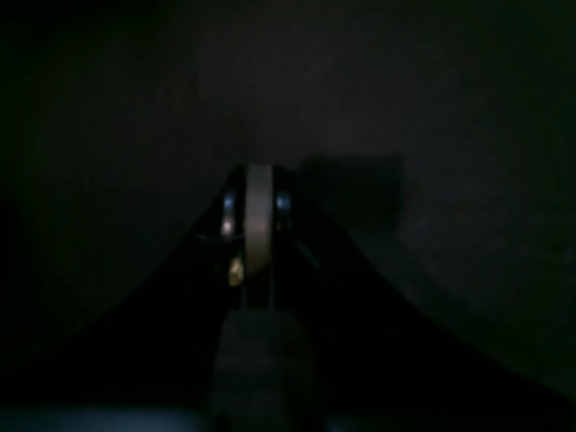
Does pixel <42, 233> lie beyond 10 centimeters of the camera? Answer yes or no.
yes
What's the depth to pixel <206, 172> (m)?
The depth is 0.139 meters.
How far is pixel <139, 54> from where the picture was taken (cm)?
About 12.6 centimeters.
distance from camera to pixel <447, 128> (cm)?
Roughly 12.2 centimeters from the viewpoint.
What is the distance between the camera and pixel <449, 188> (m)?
That's 0.129 meters.
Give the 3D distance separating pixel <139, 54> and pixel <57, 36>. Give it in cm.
Close to 3.7 centimeters.
